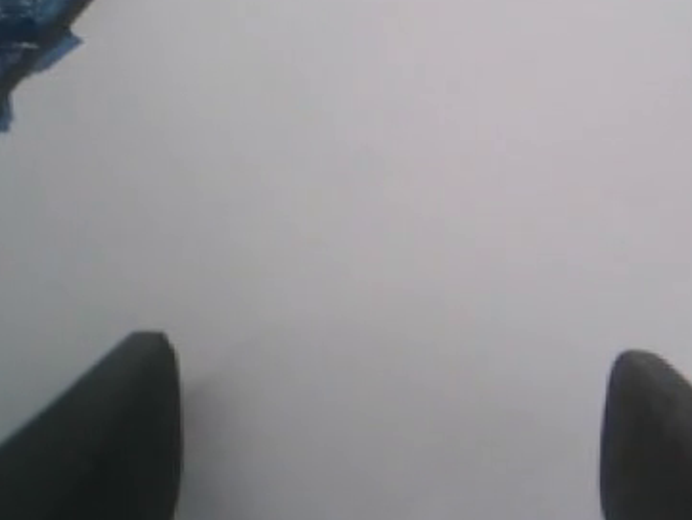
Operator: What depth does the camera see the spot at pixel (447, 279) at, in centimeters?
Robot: 14.1
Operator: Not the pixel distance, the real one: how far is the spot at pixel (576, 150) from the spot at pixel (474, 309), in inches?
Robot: 1.2
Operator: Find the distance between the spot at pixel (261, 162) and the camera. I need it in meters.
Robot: 0.143
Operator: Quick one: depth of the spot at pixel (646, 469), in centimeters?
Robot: 10.5
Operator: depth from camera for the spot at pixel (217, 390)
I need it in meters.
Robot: 0.135
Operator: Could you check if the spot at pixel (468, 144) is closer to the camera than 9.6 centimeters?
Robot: no
